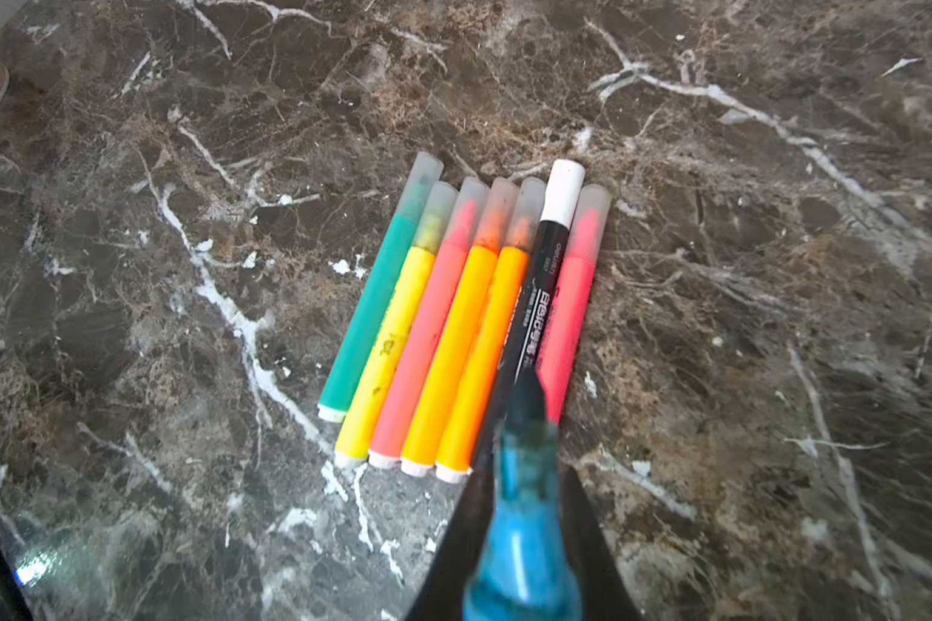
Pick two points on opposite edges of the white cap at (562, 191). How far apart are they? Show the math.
True size ≈ 3.0 cm
Edges: (554, 222), (571, 160)
Size in pixels = √((571 − 554)² + (222 − 160)²) = 64 px
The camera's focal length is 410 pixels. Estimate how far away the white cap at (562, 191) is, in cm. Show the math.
Distance = focal length × true size ÷ size in pixels = 410 × 3.0 ÷ 64 = 19.2 cm
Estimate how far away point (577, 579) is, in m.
0.063
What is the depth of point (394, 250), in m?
0.208
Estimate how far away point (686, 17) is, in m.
0.228
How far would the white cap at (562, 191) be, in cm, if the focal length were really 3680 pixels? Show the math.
Distance = focal length × true size ÷ size in pixels = 3680 × 3.0 ÷ 64 = 172.5 cm
